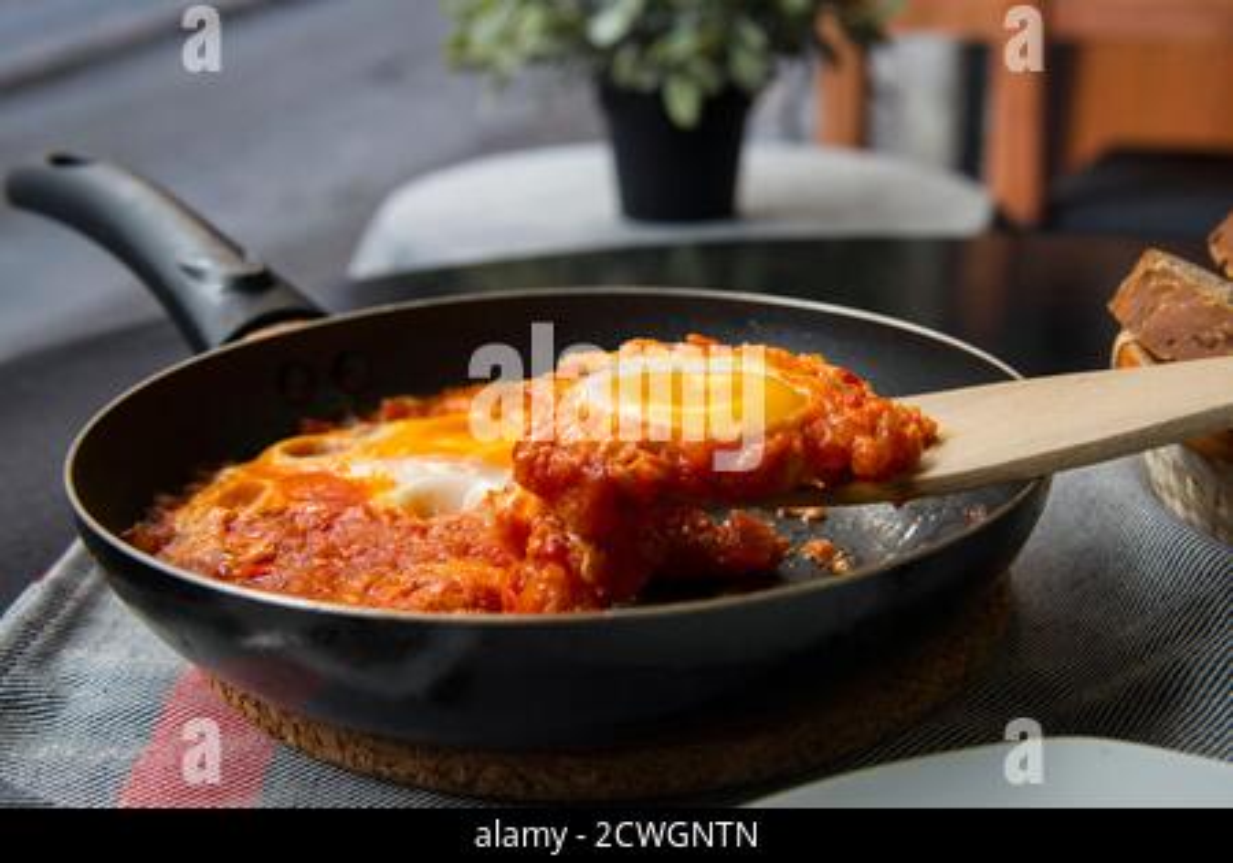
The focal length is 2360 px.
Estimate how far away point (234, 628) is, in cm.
50.5
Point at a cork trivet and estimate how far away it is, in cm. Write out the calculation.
Location: (691, 749)
Endpoints: (258, 727), (987, 656)
Apparent size = sqrt((987 - 258)^2 + (727 - 656)^2) = 732 px
Real size ≈ 16.4 cm
Distance from the camera = focal length * real size / apparent size = 2360 * 16.4 / 732 = 52.9 cm
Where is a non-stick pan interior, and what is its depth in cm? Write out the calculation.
Location: (447, 346)
Endpoints: (86, 436), (1006, 371)
Apparent size = sqrt((1006 - 86)^2 + (436 - 371)^2) = 922 px
Real size ≈ 25.9 cm
Distance from the camera = focal length * real size / apparent size = 2360 * 25.9 / 922 = 66.3 cm
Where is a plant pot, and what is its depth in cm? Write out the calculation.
Location: (675, 154)
Endpoints: (609, 127), (735, 182)
Apparent size = sqrt((735 - 609)^2 + (182 - 127)^2) = 137 px
Real size ≈ 6.5 cm
Distance from the camera = focal length * real size / apparent size = 2360 * 6.5 / 137 = 112.0 cm
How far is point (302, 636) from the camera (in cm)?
49.8
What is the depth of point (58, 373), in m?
0.747
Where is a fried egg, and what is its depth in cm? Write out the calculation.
Location: (376, 467)
Endpoints: (198, 497), (508, 458)
Apparent size = sqrt((508 - 198)^2 + (497 - 458)^2) = 312 px
Real size ≈ 8.3 cm
Distance from the camera = focal length * real size / apparent size = 2360 * 8.3 / 312 = 62.8 cm
